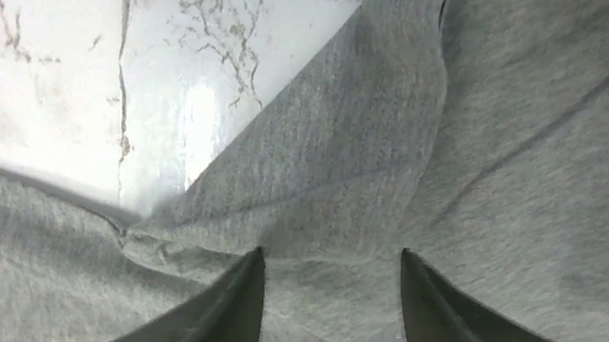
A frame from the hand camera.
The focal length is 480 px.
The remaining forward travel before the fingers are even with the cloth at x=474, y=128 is 3.9 cm.
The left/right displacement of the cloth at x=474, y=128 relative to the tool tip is 4.8 cm right.
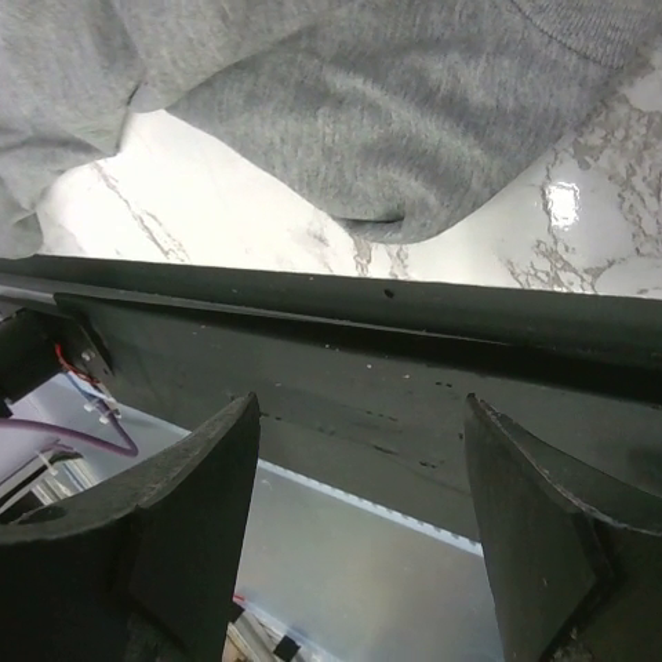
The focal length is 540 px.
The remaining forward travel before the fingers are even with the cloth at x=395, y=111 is 6.3 cm.
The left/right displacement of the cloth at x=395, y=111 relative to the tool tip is 1.0 cm right.
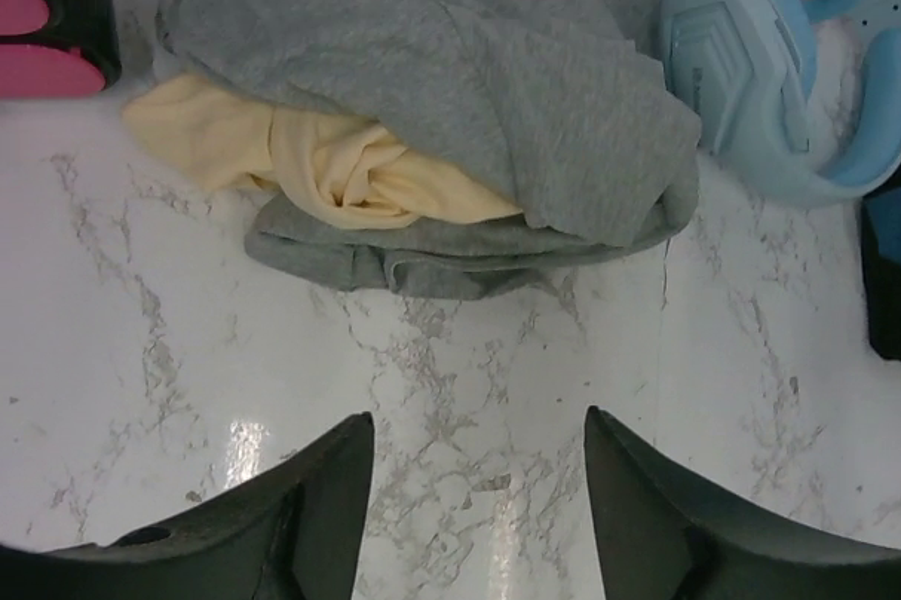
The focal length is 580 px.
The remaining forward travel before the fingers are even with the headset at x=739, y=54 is 27.3 cm.
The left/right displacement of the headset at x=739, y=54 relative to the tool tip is 15.4 cm right.
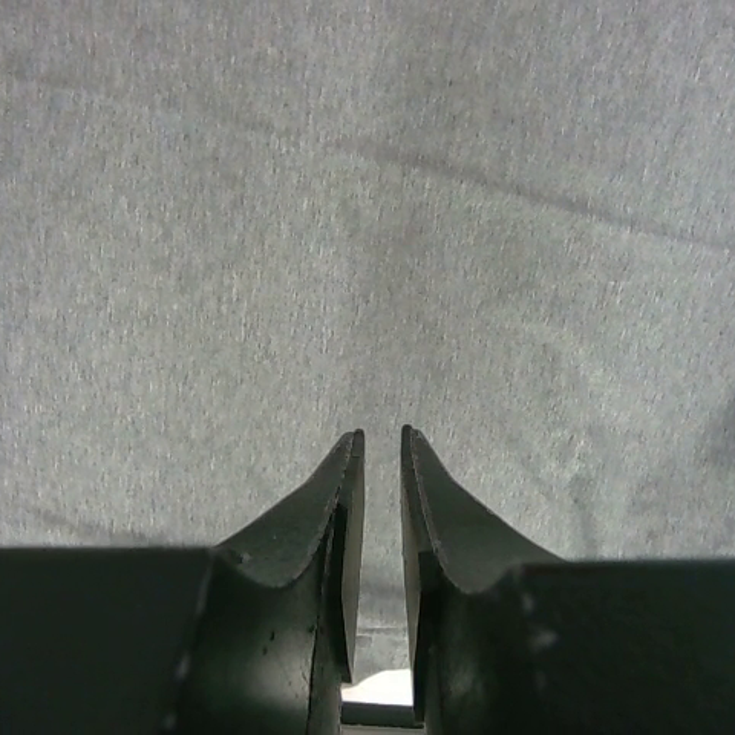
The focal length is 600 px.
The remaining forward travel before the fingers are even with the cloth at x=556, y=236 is 15.7 cm.
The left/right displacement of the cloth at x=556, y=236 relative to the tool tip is 8.5 cm right.
